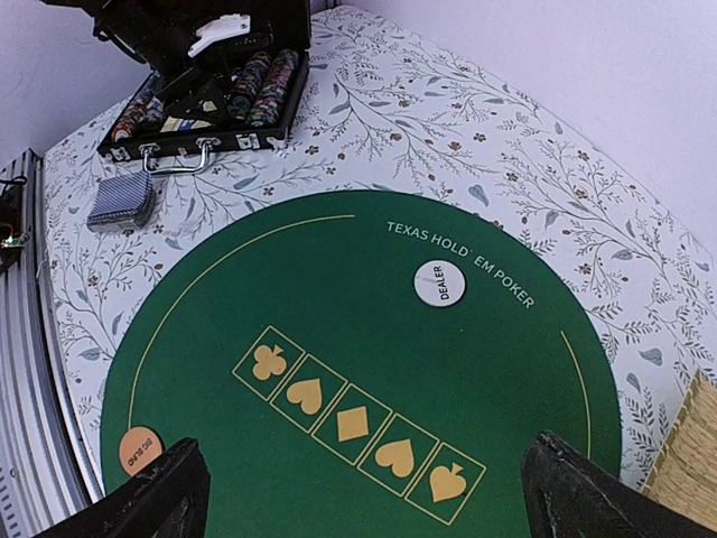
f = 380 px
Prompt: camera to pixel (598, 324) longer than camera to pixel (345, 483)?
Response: Yes.

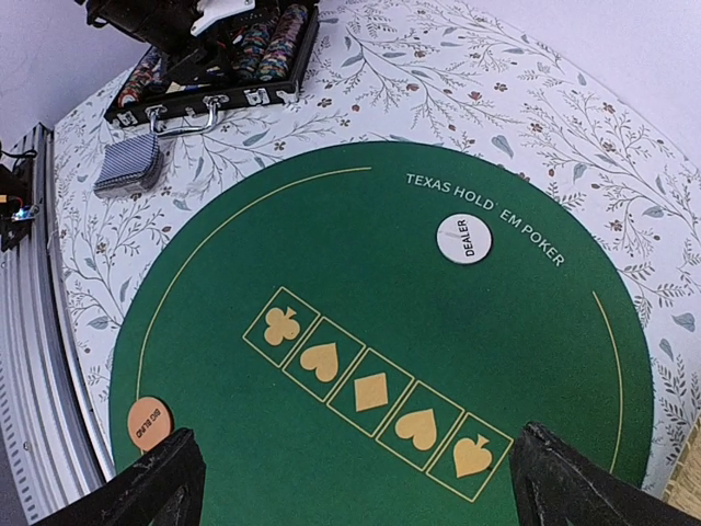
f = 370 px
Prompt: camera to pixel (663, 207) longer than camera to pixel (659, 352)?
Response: Yes.

